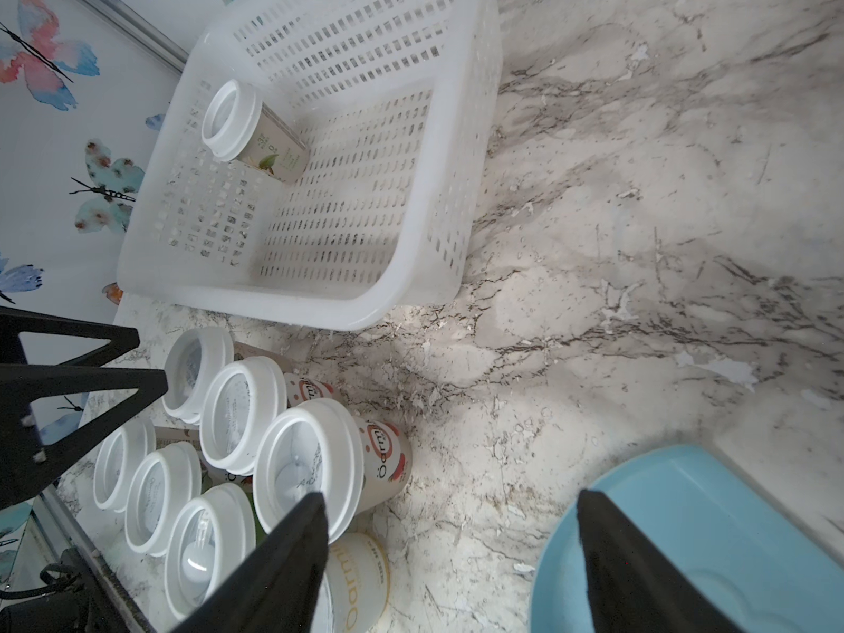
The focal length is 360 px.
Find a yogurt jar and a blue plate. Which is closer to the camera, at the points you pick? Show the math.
Yogurt jar: pixel (246, 135), depth ~ 32.3 cm
Blue plate: pixel (752, 563), depth ~ 14.7 cm
Depths: 14.7 < 32.3
Answer: blue plate
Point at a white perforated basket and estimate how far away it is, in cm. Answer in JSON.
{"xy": [379, 75], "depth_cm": 33.5}
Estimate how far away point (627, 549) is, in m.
0.075
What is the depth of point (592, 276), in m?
0.210
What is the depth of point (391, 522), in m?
0.241
